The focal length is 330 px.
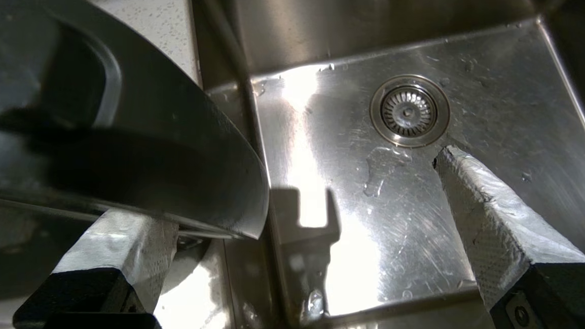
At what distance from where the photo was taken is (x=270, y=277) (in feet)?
1.420

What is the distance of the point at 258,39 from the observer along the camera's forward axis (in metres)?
0.452

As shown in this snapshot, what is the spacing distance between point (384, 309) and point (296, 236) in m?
0.153

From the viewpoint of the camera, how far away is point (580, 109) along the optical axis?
1.520 ft

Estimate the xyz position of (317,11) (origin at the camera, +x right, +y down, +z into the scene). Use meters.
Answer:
(0.032, -0.193, 0.420)

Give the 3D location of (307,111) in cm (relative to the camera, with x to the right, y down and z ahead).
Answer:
(2.3, -8.1, 50.9)

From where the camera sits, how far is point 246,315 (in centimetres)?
27.1

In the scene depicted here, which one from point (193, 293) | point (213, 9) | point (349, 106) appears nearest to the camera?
point (193, 293)

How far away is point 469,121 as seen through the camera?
0.481 metres

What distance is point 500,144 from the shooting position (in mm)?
471

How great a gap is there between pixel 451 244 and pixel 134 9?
0.474 m

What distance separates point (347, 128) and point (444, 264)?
234mm

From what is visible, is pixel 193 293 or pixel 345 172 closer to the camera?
pixel 193 293

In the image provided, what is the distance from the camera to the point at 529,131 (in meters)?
0.469

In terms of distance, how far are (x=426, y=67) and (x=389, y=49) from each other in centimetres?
6.3

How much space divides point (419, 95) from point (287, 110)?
0.663ft

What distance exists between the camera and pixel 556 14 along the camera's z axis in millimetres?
478

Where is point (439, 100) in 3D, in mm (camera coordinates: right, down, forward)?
(220, -96, 499)

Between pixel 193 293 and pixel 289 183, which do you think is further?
pixel 289 183

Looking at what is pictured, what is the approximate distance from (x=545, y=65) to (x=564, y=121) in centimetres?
8.8

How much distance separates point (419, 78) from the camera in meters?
0.511

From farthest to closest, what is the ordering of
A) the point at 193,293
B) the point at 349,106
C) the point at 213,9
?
the point at 349,106 > the point at 213,9 > the point at 193,293
